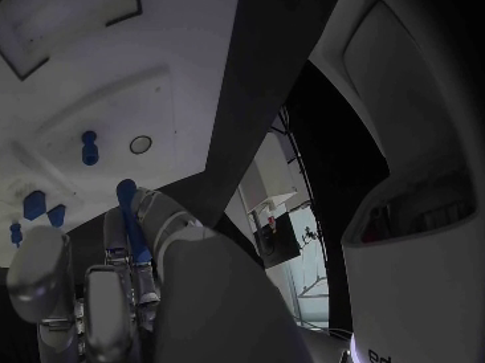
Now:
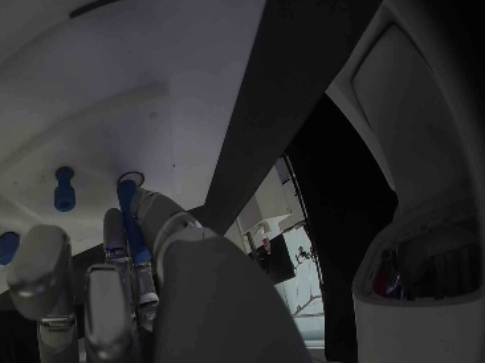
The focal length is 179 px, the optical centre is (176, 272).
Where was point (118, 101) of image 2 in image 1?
[133, 80]
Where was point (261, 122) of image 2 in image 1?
[248, 93]
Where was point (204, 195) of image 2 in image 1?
[204, 161]
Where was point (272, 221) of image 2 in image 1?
[277, 200]
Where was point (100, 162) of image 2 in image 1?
[117, 127]
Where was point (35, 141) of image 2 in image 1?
[69, 109]
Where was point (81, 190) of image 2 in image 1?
[103, 148]
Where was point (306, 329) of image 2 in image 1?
[312, 310]
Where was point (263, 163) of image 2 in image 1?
[255, 131]
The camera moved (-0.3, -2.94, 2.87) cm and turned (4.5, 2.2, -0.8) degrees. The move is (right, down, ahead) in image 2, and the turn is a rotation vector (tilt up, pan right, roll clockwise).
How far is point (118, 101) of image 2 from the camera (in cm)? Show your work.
In image 1: (133, 80)
Lens distortion: too large to triangulate
Depth ≈ 7.0 cm
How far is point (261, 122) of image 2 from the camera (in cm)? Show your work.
In image 1: (248, 93)
Lens distortion: too large to triangulate
Depth ≈ 12.2 cm
